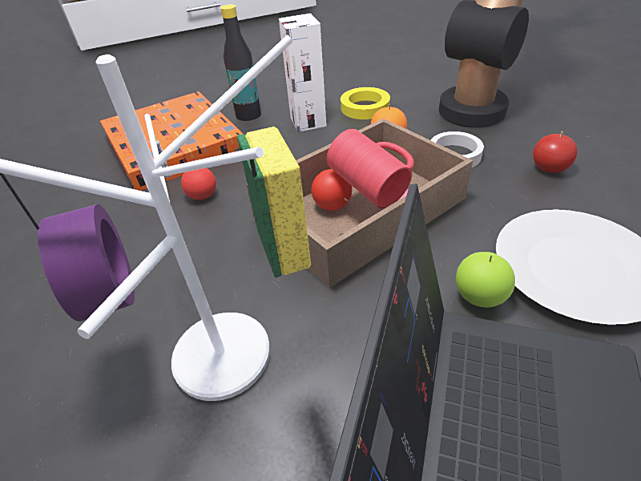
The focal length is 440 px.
[INFO] the bottle at (239, 66) depth estimate: 91.8 centimetres
[INFO] the sponge at (277, 201) depth estimate: 29.6 centimetres
[INFO] the spot at pixel (69, 266) vs the box at (304, 71) nearer camera: the spot at pixel (69, 266)
[INFO] greater camera distance (the spot at pixel (26, 312), the spot at pixel (501, 126)): the spot at pixel (501, 126)
[INFO] line length the sponge at (277, 201) to the box at (304, 71): 64.7 centimetres
[INFO] the spot at pixel (524, 104) distance from lens: 97.1 centimetres
